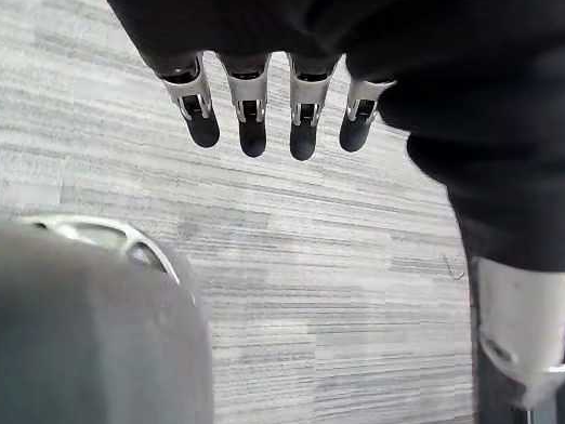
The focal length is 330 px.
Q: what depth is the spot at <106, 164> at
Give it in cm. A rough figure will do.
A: 55 cm.
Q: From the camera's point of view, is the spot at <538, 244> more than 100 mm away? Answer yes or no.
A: No.
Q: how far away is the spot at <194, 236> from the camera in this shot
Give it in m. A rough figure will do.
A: 0.59 m.
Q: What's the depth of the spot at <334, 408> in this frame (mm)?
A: 628 mm.
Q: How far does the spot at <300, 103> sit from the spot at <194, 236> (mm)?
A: 479 mm.
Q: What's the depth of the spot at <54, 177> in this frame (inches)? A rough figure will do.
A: 20 in.
